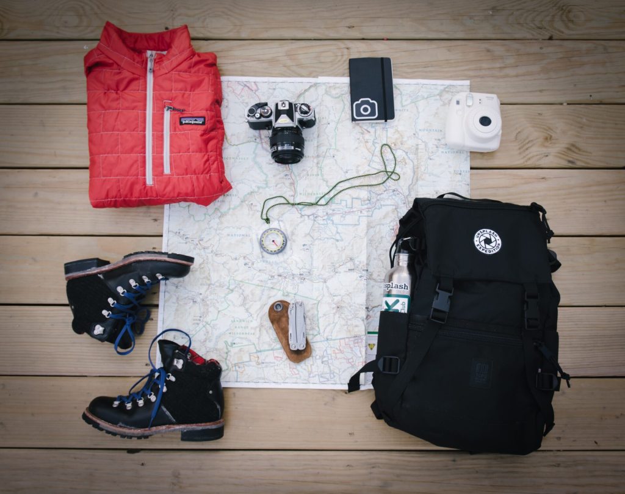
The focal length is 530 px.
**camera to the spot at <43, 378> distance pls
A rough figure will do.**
46 inches.

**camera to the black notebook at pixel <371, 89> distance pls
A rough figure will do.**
47 inches.

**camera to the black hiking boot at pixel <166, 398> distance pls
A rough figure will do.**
44 inches.

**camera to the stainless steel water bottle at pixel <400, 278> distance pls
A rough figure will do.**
42 inches.

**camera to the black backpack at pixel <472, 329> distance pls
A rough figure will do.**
40 inches.

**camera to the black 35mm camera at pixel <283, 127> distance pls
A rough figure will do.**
44 inches.

